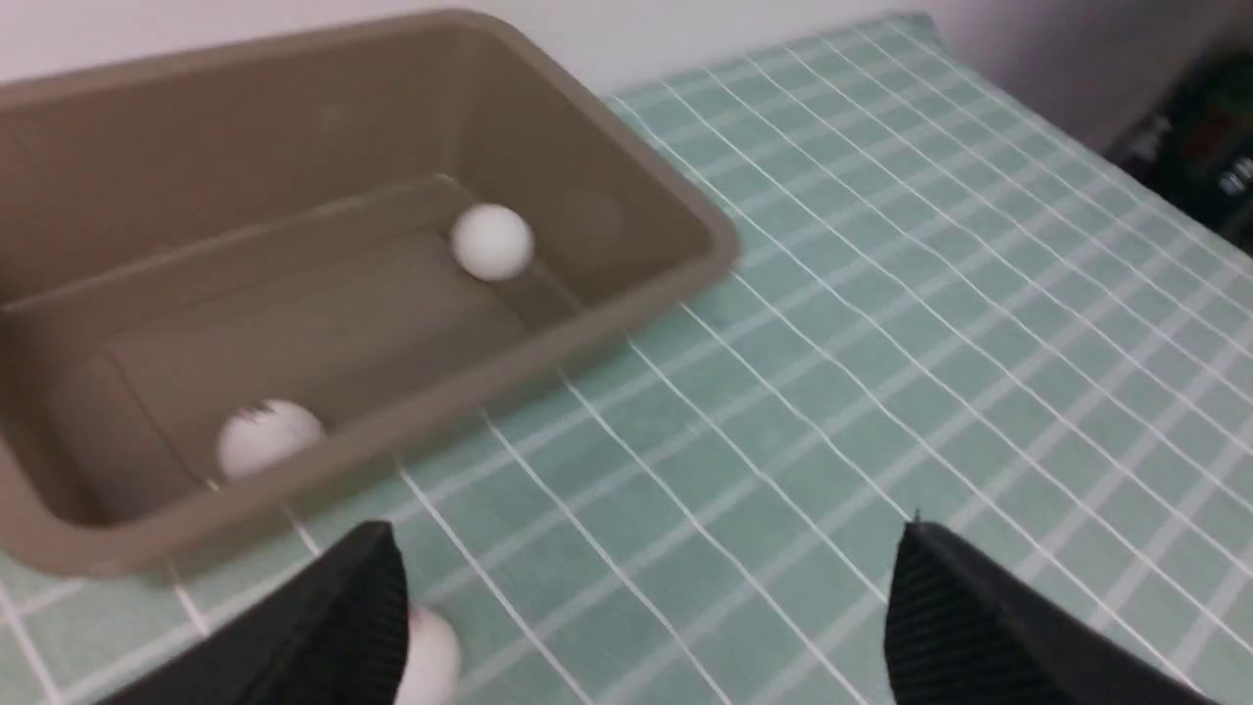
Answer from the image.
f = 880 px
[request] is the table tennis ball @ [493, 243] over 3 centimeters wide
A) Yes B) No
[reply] A) Yes
